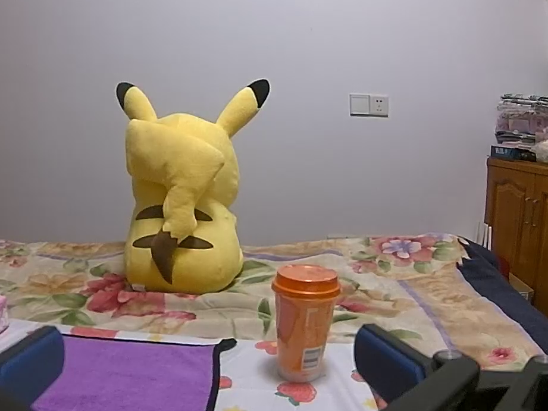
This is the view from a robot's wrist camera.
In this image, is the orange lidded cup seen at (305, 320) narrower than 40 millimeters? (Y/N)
N.
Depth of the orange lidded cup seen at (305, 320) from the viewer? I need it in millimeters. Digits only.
494
